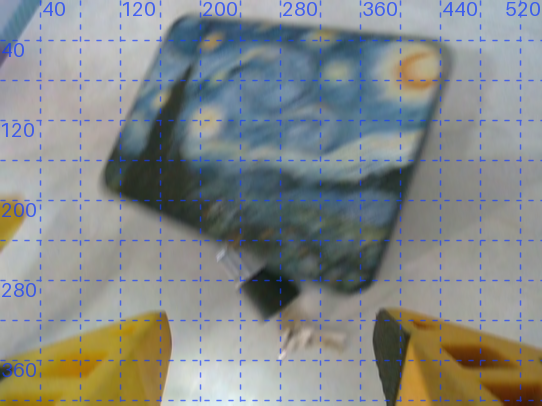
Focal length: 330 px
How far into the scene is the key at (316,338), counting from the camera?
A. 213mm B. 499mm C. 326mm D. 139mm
A
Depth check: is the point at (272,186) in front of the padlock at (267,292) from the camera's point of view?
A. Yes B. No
A
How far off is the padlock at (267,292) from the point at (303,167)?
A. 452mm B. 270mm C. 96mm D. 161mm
C
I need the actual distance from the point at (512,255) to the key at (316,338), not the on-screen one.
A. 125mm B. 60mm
A
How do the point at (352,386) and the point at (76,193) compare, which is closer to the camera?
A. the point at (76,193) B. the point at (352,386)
B
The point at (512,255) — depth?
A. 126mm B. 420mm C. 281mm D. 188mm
D
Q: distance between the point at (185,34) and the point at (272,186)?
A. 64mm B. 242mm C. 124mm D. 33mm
C
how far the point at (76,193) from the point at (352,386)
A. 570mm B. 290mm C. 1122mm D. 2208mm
B
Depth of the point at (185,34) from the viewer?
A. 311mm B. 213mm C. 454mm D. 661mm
B
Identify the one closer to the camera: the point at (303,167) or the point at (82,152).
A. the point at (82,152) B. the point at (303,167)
B
